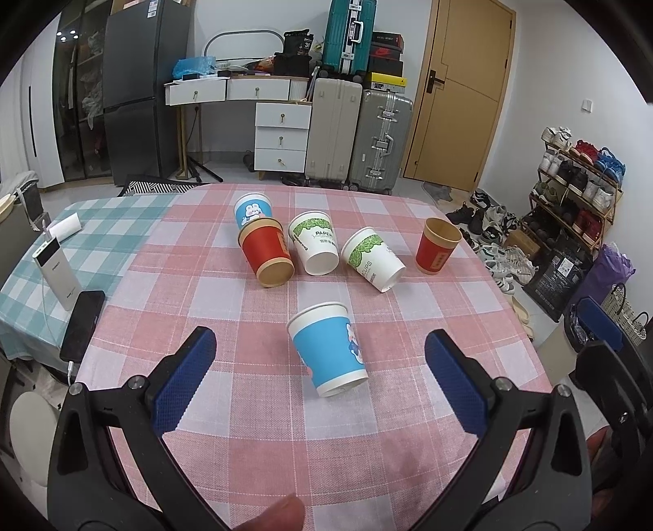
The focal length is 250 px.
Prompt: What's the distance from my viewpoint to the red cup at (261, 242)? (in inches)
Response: About 13.8 inches

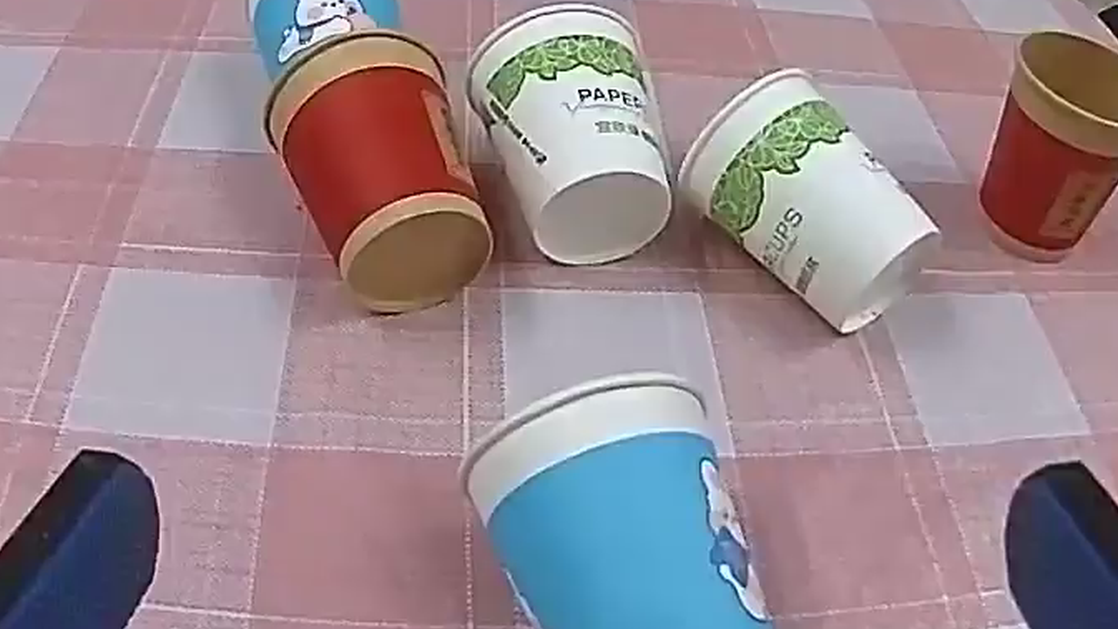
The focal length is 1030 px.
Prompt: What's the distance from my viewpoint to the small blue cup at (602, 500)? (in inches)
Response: About 9.7 inches

